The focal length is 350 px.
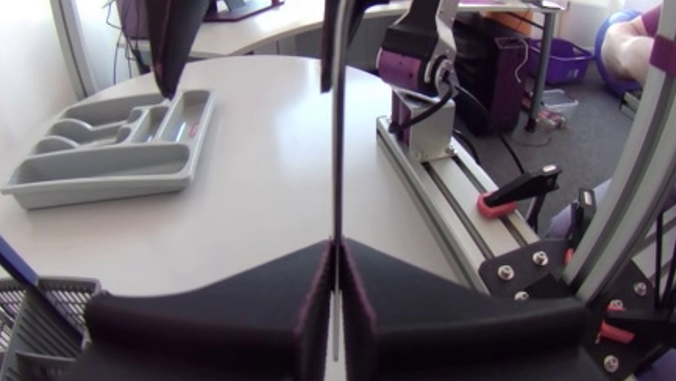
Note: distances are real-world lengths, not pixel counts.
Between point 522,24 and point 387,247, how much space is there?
1855 millimetres

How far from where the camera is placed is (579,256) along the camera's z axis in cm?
18.6

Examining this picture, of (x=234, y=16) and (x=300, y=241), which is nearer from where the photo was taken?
(x=300, y=241)

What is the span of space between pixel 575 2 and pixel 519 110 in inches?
68.63

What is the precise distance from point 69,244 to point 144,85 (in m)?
0.549

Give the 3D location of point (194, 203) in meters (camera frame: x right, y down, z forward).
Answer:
(-0.184, 0.020, 0.429)

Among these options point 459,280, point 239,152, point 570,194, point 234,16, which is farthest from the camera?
point 570,194

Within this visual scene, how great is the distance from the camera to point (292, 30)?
105.8cm

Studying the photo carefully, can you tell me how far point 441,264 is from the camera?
0.342 metres

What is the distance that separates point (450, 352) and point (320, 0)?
165.2 centimetres

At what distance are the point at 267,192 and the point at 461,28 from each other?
5.668 ft

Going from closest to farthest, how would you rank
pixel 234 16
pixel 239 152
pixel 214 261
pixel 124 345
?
1. pixel 124 345
2. pixel 214 261
3. pixel 239 152
4. pixel 234 16

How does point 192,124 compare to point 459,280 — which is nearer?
point 459,280

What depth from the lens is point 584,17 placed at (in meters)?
2.407

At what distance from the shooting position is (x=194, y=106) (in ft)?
2.041

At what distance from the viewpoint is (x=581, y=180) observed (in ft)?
4.845

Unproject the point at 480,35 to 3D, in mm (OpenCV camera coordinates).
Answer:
(730, -774, 1573)

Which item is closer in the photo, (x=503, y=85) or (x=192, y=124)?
(x=192, y=124)

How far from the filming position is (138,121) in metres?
0.520

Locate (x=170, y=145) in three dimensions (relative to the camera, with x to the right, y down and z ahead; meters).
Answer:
(-0.243, -0.060, 0.472)

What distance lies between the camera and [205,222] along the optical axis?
403 mm

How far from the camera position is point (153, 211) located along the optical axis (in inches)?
16.44

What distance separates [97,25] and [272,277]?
168.7 centimetres
